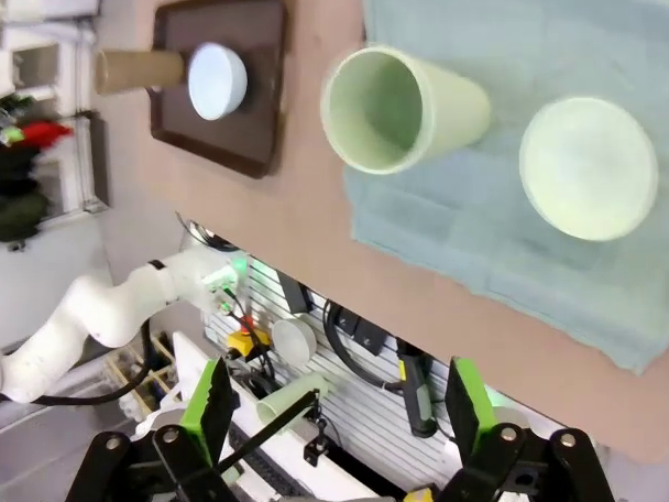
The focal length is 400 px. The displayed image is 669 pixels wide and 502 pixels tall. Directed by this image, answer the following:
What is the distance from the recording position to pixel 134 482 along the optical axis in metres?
0.085

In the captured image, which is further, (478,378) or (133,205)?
(133,205)

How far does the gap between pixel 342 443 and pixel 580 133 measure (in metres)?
0.886

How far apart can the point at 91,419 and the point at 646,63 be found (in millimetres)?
3974

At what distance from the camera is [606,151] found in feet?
0.876

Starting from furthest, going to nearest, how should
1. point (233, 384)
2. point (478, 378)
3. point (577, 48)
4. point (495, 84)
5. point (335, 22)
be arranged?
point (233, 384) → point (335, 22) → point (495, 84) → point (577, 48) → point (478, 378)

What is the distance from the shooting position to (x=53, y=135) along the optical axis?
2895 mm

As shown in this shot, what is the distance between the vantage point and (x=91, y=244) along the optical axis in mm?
3826

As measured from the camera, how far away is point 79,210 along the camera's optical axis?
3.592m

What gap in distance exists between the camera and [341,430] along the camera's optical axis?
3.003ft

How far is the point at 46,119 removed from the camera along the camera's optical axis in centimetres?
285.5

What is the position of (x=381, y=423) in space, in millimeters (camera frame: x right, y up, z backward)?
(102, -373, -812)

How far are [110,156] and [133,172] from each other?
53.7 centimetres

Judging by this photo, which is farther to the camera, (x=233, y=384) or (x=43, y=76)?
(x=43, y=76)

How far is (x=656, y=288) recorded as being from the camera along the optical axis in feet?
0.926

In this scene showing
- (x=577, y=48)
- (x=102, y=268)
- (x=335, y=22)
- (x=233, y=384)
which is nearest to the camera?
(x=577, y=48)

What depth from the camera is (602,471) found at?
7.5cm

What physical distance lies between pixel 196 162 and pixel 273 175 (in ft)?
0.722

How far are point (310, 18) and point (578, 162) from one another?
0.367 metres

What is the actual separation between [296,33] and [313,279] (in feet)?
1.161

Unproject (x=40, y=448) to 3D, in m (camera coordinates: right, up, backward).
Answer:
(-2.530, -1.682, -2.466)

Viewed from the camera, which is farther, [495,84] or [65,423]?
[65,423]

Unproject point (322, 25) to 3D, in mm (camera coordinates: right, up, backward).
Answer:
(-14, 284, -452)
